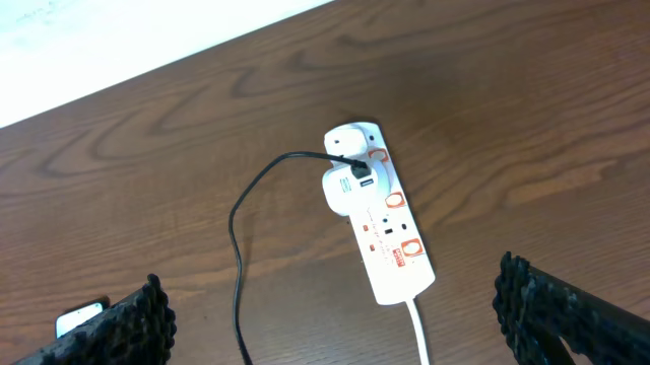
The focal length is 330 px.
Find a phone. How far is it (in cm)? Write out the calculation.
Position in the image: (77, 314)
Endpoints: (55, 329), (107, 297)
Size in the image = √((107 − 55)² + (329 − 297)²) = 61 px
True size ≈ 7.5 cm
Depth = focal length × true size ÷ size in the image = 330 × 7.5 ÷ 61 = 40.6 cm
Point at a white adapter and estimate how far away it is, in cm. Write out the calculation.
Position in the image: (364, 192)
Endpoints: (361, 253), (418, 232)
Size in the image = √((418 − 361)² + (253 − 232)²) = 61 px
True size ≈ 6.4 cm
Depth = focal length × true size ÷ size in the image = 330 × 6.4 ÷ 61 = 34.6 cm
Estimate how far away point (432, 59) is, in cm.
42.3
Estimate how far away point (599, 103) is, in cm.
36.7
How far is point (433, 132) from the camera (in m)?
0.40
